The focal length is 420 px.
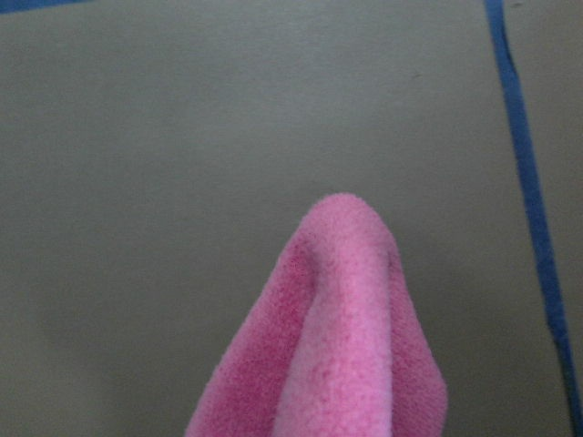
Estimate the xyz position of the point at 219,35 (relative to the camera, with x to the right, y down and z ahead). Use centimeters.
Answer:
(-3.4, -8.4, 19.6)

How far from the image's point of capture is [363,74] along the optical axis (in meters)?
0.201

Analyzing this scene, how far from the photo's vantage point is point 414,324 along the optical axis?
0.126 meters

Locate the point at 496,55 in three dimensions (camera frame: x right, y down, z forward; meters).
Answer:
(0.100, -0.079, 0.207)

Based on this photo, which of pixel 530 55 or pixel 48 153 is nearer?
pixel 48 153

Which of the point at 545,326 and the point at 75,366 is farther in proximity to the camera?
the point at 545,326

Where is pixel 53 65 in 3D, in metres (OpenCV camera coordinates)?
(-0.107, -0.068, 0.188)

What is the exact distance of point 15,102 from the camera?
186 millimetres

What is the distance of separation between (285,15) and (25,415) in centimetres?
21.5

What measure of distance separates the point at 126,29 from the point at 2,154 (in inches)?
3.08

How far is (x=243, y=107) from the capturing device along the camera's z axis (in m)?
0.195

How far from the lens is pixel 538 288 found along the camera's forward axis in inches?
8.11

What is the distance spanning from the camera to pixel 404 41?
203mm

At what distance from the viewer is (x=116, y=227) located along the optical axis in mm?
189

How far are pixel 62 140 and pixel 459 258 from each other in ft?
0.629

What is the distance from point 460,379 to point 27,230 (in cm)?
21.0

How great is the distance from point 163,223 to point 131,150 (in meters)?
0.036

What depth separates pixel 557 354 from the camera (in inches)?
8.11

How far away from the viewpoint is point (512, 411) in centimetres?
20.3

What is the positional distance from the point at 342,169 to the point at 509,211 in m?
0.086
